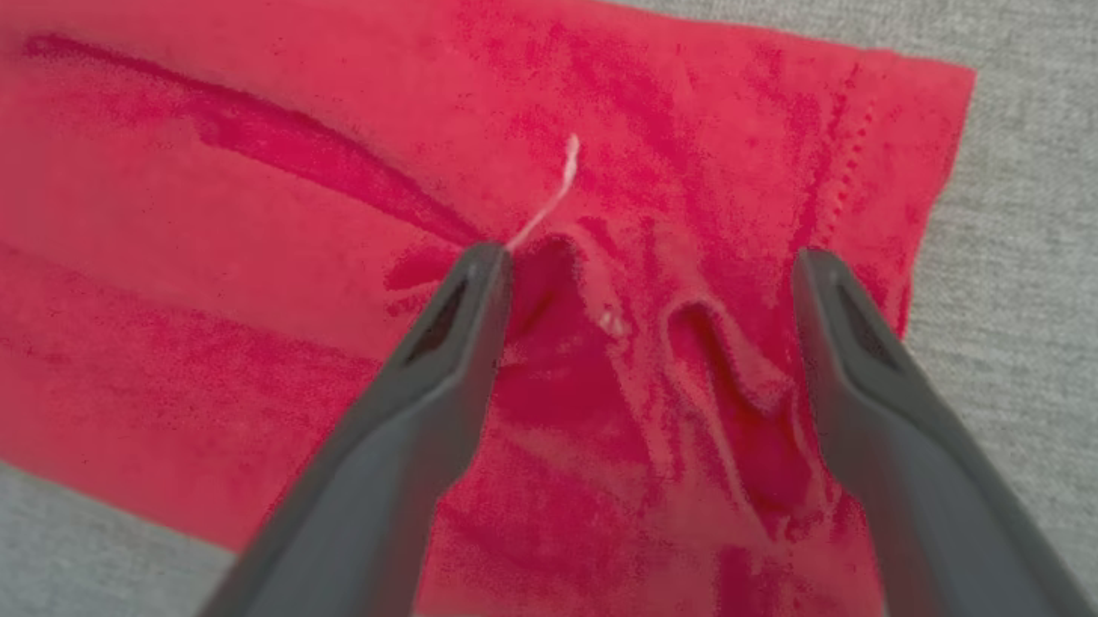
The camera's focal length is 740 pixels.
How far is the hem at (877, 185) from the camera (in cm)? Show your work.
Real size ≈ 1.8 cm
Opposite edges: (827, 172), (936, 202)
Size in the image = √((936 − 827)² + (202 − 172)²) = 113 px
Depth = focal length × real size ÷ size in the image = 740 × 1.8 ÷ 113 = 11.8 cm
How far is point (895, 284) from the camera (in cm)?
11.5
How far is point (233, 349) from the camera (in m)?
0.145
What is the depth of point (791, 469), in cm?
11.2
